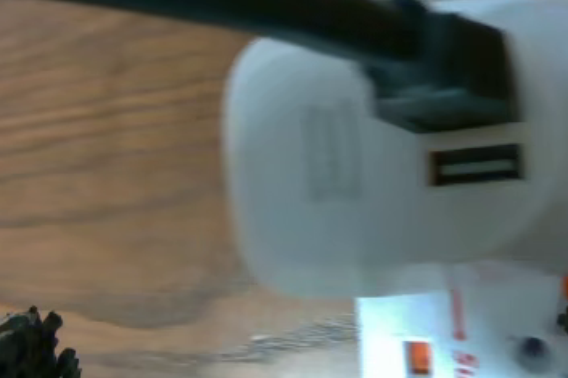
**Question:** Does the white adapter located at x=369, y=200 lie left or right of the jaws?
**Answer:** right

